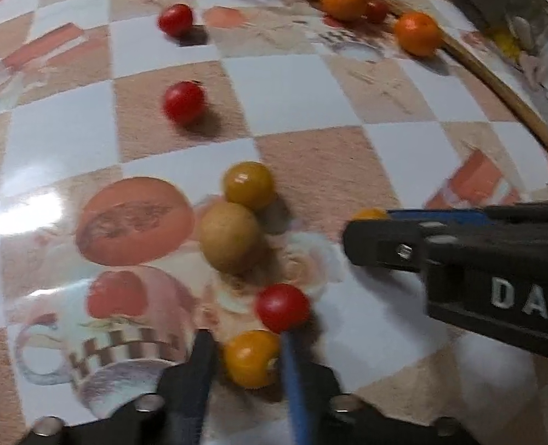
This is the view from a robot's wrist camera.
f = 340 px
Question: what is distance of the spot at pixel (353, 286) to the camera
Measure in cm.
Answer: 14.5

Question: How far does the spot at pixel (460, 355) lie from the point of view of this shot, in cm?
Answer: 14.3

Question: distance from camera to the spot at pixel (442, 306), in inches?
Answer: 2.7

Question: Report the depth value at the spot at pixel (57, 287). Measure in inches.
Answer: 4.7

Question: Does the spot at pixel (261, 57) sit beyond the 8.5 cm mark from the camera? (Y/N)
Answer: Y.

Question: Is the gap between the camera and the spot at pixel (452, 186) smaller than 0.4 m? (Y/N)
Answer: Y.

